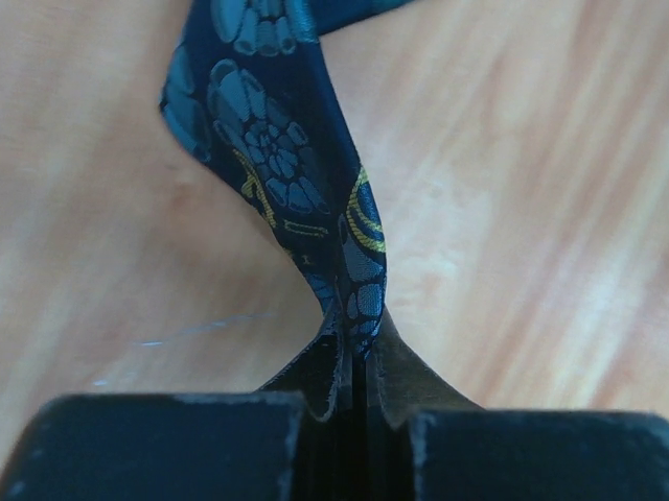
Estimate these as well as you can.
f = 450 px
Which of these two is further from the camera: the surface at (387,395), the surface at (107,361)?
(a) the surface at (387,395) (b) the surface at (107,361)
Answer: (b) the surface at (107,361)
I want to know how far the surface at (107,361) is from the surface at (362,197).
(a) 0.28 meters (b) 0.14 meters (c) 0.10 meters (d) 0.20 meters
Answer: (c) 0.10 meters
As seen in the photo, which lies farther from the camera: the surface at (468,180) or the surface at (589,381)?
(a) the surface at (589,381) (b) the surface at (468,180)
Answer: (a) the surface at (589,381)
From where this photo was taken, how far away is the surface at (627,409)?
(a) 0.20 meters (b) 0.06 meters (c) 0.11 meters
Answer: (a) 0.20 meters
